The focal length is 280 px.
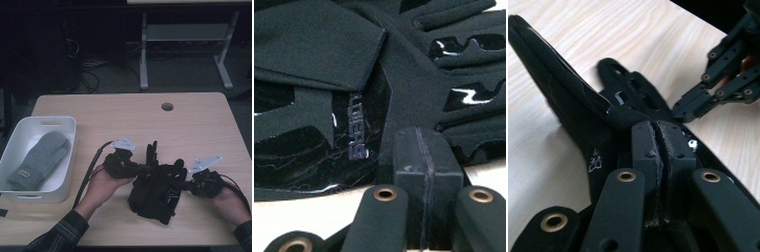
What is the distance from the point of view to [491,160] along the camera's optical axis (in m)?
0.110

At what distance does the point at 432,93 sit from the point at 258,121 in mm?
74

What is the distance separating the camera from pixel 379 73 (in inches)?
4.86

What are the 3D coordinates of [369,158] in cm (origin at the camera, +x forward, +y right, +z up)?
(11.0, -0.4, -1.3)

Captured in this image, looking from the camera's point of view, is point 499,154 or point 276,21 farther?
point 276,21

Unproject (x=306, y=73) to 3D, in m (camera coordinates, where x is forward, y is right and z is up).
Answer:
(0.126, -0.033, 0.023)

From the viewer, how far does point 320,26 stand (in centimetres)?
14.0

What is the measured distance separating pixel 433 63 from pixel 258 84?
0.080 m

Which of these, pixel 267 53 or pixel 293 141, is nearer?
pixel 293 141

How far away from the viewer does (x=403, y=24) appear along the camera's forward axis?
0.453 ft

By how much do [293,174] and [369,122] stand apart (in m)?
0.036

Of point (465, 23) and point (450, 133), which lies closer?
point (450, 133)

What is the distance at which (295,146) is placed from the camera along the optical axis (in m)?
0.114

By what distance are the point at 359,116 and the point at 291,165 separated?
34 mm

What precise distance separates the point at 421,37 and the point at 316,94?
55 millimetres

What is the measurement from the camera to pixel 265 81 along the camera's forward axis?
13.0 centimetres

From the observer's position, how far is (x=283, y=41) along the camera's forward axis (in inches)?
5.45

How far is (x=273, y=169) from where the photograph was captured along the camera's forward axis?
11.3cm

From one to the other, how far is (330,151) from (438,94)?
1.95 inches

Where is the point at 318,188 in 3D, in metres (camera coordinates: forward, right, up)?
(0.109, -0.024, -0.024)

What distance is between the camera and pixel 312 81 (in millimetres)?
124
